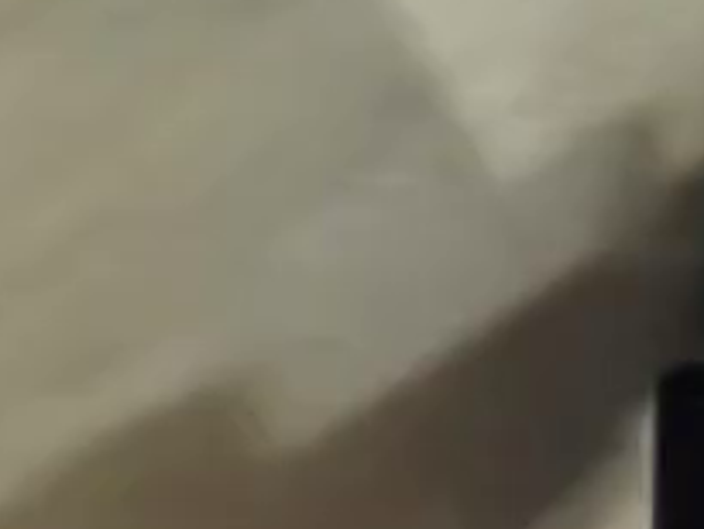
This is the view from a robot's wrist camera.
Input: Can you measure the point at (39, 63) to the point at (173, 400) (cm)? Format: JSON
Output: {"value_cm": 4}
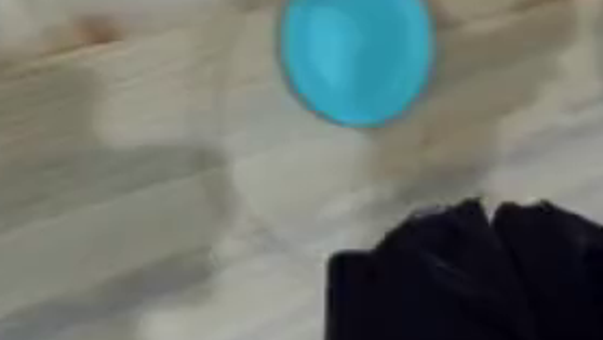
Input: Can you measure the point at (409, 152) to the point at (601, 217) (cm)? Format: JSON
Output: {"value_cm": 19}
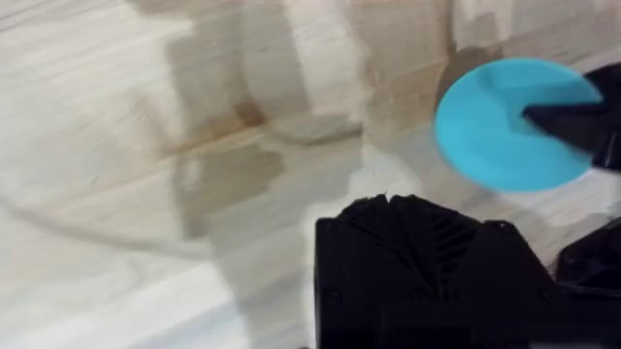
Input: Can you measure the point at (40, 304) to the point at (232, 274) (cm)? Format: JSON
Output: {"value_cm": 13}
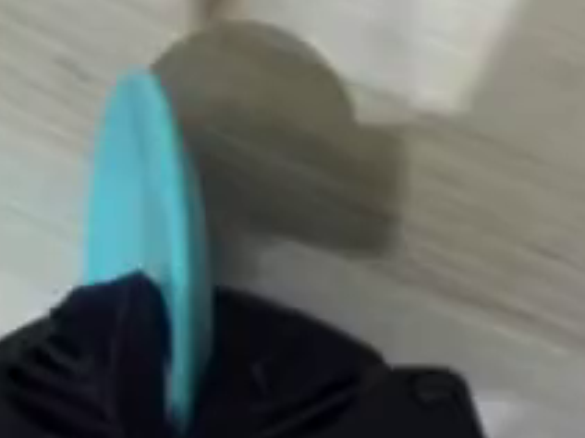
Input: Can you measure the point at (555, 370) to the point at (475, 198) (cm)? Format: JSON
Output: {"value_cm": 5}
